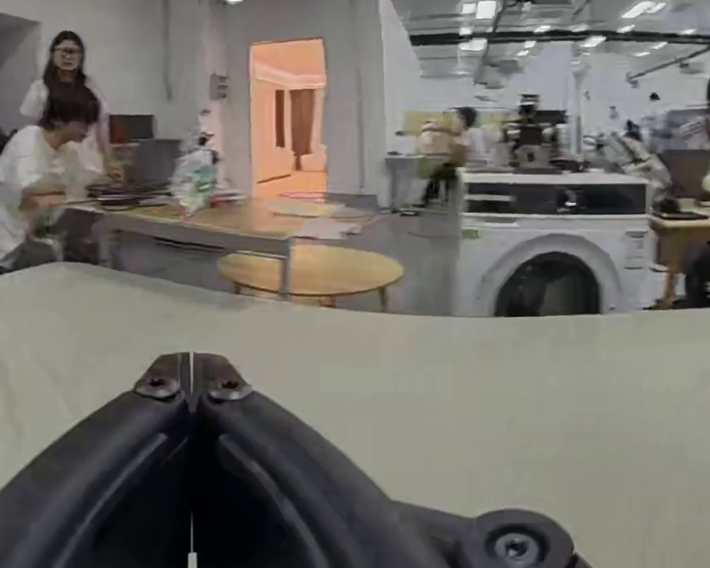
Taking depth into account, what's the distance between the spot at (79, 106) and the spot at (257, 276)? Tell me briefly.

Just about 0.99 meters.

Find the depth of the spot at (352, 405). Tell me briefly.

0.72 meters or so.

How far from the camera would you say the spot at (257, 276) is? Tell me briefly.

It's about 1.81 meters away.

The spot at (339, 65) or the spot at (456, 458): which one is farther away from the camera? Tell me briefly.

The spot at (339, 65) is more distant.

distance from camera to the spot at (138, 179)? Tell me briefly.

It's 1.48 meters away.

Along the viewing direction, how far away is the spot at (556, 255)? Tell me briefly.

1.34 meters or so.

